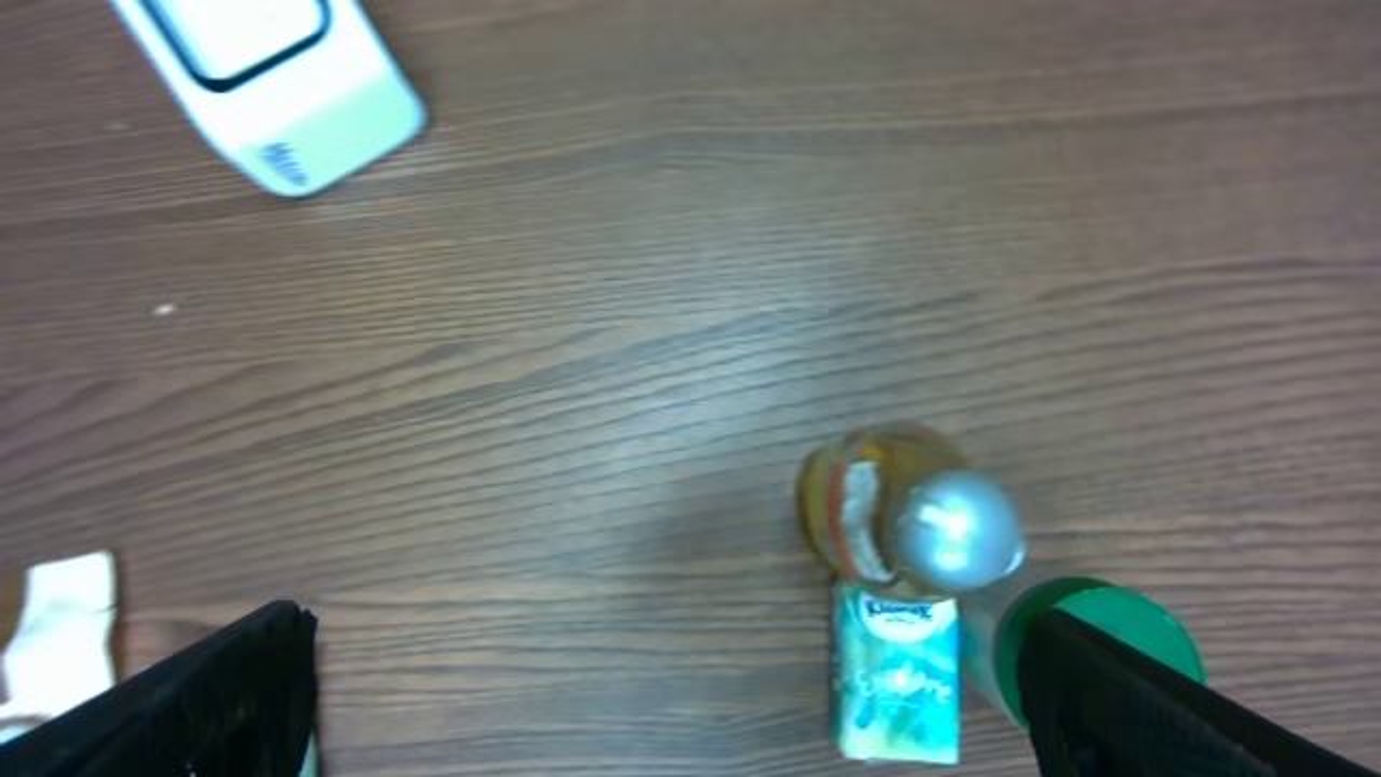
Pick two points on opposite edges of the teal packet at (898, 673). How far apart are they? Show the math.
Physical size ≈ 5.2 cm
Endpoints: (836, 673), (959, 673)
Size in the image = 959 - 836 = 123 px
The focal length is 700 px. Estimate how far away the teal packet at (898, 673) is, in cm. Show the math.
Distance = focal length · physical size / size in the image = 700 · 5.2 / 123 = 29.6 cm
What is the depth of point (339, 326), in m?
0.360
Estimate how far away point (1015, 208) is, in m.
0.353
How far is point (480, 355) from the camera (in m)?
0.355
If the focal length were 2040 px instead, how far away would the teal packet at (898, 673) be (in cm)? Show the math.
Distance = focal length · physical size / size in the image = 2040 · 5.2 / 123 = 86.2 cm
